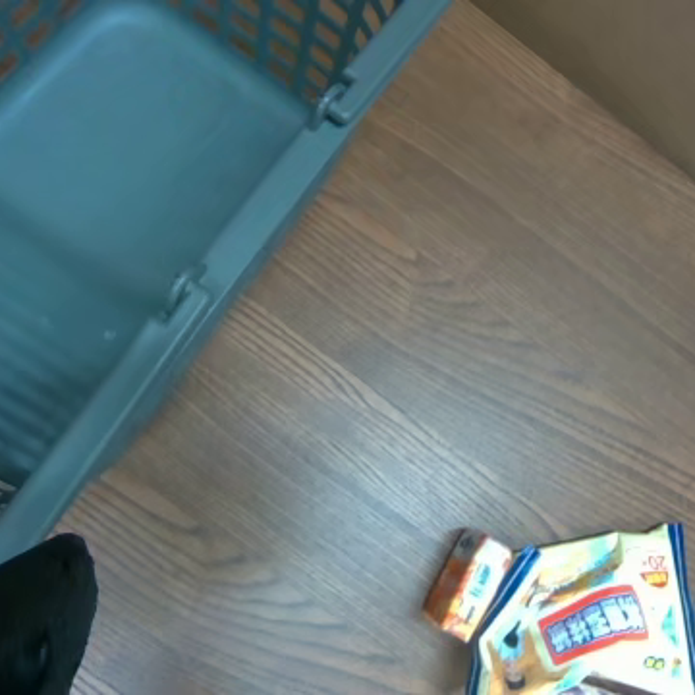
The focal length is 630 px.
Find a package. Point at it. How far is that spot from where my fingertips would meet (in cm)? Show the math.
Where the fingertips would meet: at (406, 571), depth ≈ 9.5 cm
Package: at (587, 634), depth ≈ 47.9 cm
Forward = object depth - fingertip depth = 47.9 - 9.5 = 38.4 cm
Right of the fingertips ≈ 13.5 cm
Down from the fingertips ≈ 18.5 cm
Distance = sqrt(forward^2 + right^2 + down^2) = sqrt(38.4^2 + 13.5^2 + 18.5^2) = 44.7 cm
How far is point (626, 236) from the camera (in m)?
0.613
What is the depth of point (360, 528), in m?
0.500
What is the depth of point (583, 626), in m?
0.482
